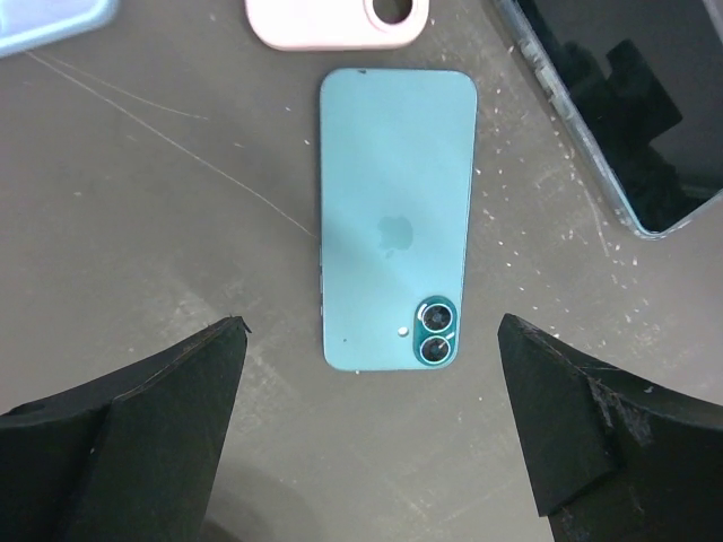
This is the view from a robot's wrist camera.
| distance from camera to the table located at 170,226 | 21cm. |
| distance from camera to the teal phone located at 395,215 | 21cm. |
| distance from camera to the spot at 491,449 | 26cm. |
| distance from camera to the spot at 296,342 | 23cm. |
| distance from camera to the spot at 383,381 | 24cm. |
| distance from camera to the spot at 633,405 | 8cm. |
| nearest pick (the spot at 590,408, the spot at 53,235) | The spot at 590,408. |
